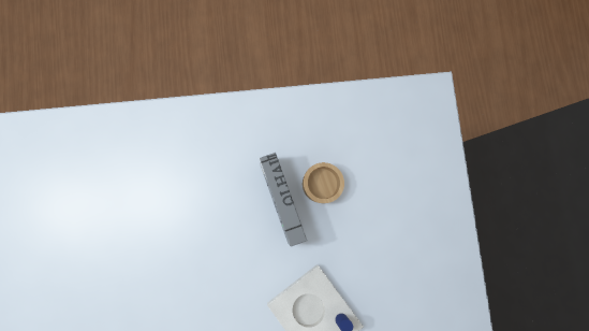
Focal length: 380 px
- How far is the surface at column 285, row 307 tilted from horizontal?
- 0°
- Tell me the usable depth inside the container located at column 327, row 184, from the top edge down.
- 1.3 cm
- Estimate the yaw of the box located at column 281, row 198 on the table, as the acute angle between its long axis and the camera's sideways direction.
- 70°
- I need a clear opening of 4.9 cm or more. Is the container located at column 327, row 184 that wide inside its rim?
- Nope
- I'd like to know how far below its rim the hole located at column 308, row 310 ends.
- 0.8 cm
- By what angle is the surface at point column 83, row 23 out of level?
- 0°
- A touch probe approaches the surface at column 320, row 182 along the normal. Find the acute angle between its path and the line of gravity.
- 0°
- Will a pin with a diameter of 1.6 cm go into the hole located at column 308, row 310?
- Yep
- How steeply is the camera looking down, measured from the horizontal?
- 81°
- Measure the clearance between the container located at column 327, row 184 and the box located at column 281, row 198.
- 1.6 cm
